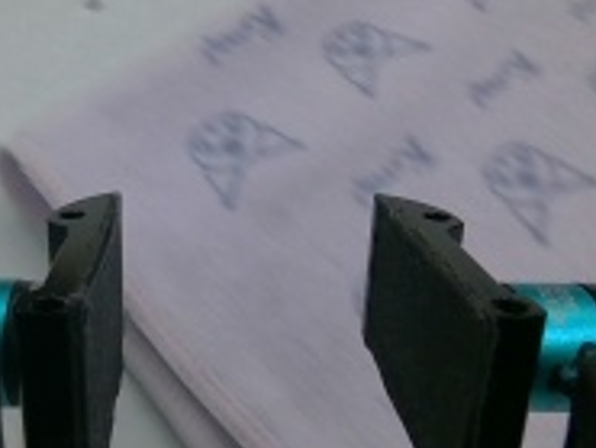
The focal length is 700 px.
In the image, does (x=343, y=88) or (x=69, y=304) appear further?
(x=343, y=88)

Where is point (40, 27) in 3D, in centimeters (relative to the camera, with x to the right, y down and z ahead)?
(-7.9, -6.1, 20.6)

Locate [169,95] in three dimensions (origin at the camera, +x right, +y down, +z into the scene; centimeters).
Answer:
(-3.8, -3.8, 20.1)

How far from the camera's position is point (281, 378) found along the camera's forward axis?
0.538 feet

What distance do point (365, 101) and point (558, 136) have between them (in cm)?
5.7

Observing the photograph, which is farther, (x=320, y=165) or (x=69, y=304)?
(x=320, y=165)

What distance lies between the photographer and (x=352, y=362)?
169 millimetres

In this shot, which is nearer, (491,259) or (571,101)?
(491,259)

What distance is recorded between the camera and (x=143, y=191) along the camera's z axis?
183mm

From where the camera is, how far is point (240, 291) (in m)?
0.17

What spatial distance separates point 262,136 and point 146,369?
7.5 cm

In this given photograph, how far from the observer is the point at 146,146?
0.19 meters

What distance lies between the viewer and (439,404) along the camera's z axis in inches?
3.49

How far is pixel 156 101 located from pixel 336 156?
5.4 centimetres

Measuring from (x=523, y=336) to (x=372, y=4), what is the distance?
0.18 meters

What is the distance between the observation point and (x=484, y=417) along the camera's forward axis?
0.08 m

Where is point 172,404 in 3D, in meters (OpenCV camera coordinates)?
(-0.029, 0.041, 0.156)

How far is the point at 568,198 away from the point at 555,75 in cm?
4.6

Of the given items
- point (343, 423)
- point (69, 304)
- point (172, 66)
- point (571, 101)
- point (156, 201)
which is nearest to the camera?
point (69, 304)

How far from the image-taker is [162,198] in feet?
0.60

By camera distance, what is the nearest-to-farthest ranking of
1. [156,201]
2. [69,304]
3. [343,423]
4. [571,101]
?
[69,304] < [343,423] < [156,201] < [571,101]

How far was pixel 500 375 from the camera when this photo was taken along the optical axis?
0.08m

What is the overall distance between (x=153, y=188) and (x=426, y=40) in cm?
10.4
